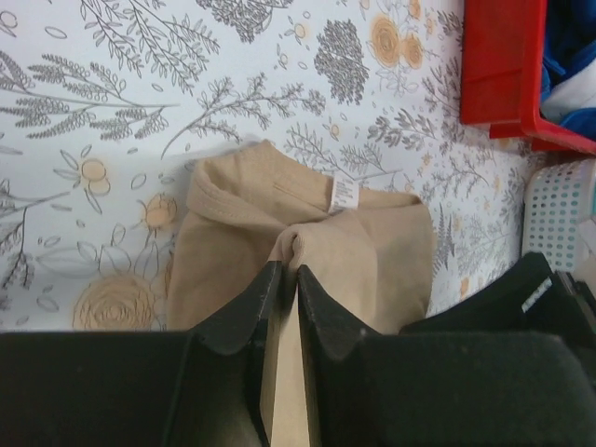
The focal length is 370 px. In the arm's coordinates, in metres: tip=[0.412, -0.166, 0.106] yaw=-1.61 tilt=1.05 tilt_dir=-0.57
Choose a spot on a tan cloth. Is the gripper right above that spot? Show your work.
Tan cloth: at (257, 204)
Spot straight below the gripper: (216, 258)
Error right in the picture ≈ 0.031 m
Error up in the picture ≈ 0.029 m
Picture right, in the arm's axes = (cos(yaw), sin(yaw)) = (cos(-1.61), sin(-1.61)) = (-0.039, -0.999)
Picture up, in the arm's axes = (-sin(yaw), cos(yaw)) = (0.999, -0.039)
Move = error right · picture right + error up · picture up = 0.031 · (-0.039, -0.999) + 0.029 · (0.999, -0.039) = (0.028, -0.032) m
Goal = tip + move = (0.412, -0.166) + (0.028, -0.032) = (0.440, -0.198) m
Distance to move = √(0.028² + (-0.032)²) = 0.043 m
Lined up (within 0.02 m)? 0.043 ≥ 0.02, so no
